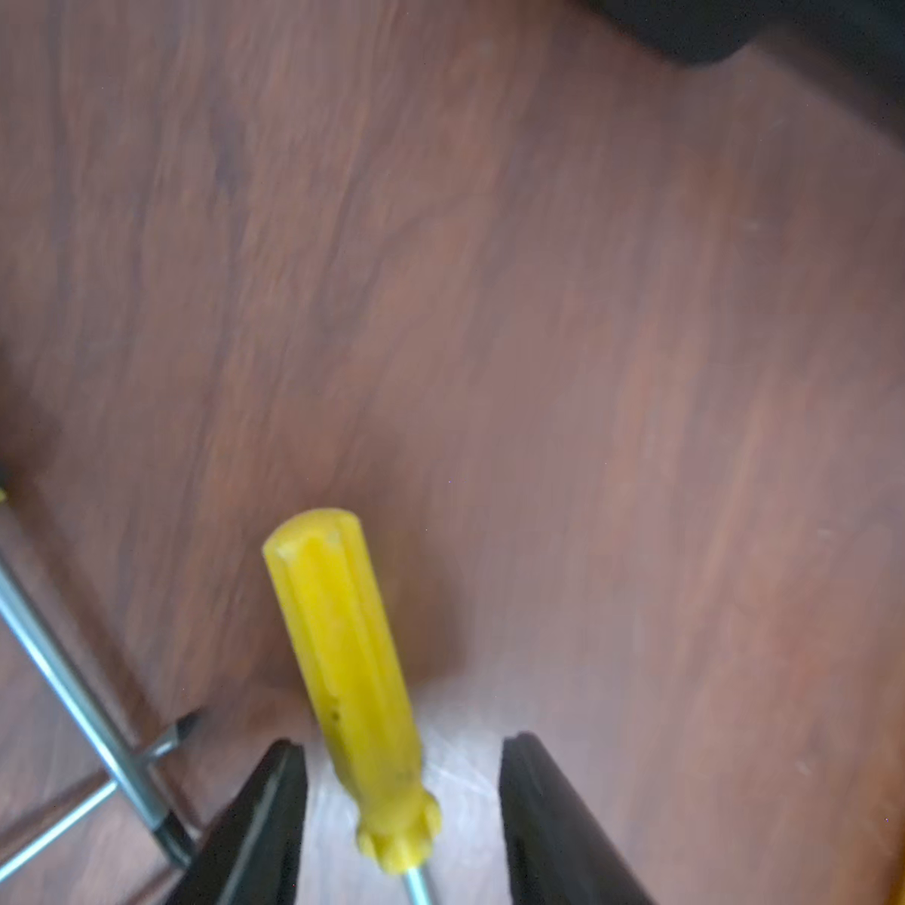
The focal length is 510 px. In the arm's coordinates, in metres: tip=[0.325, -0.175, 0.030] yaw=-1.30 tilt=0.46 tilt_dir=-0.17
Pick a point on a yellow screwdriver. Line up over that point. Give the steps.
Yellow screwdriver: at (354, 673)
Going straight down, the gripper lands at: (407, 745)
Offset right in the image ≈ -0.010 m
Offset up in the image ≈ 0.015 m
Image right, in the arm's axes = (cos(yaw), sin(yaw)) = (cos(-1.30), sin(-1.30)) = (0.267, -0.964)
Image up, in the arm's axes = (-sin(yaw), cos(yaw)) = (0.964, 0.267)
Move = offset right · image right + offset up · image up = -0.010 · (0.267, -0.964) + 0.015 · (0.964, 0.267) = (0.012, 0.014) m
Target = tip + move = (0.325, -0.175) + (0.012, 0.014) = (0.337, -0.161) m
Distance to move = √(0.012² + 0.014²) = 0.018 m
Lined up already (within 0.02 m)? 0.018 < 0.02, so yes
